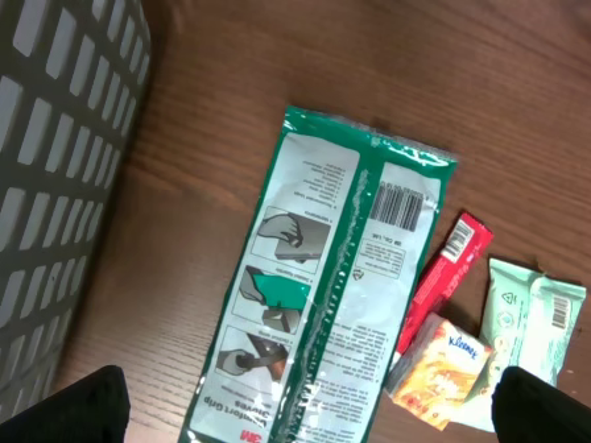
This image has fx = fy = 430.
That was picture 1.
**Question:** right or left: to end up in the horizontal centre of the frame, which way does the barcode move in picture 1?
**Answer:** Left

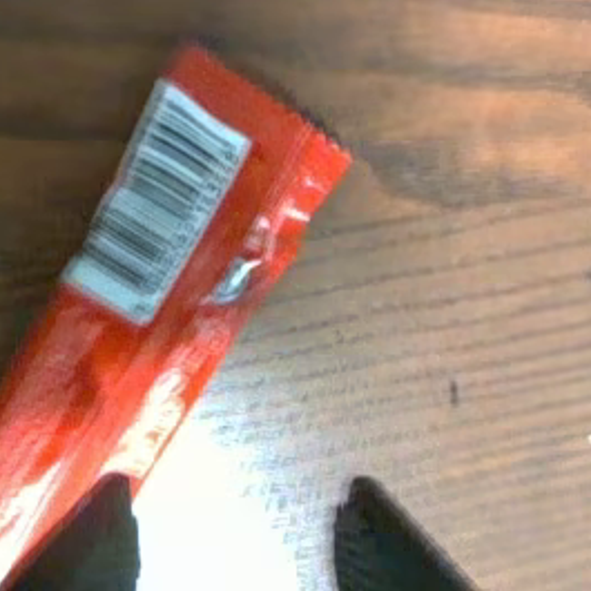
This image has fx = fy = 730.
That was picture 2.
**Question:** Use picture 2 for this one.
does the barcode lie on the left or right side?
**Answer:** Left

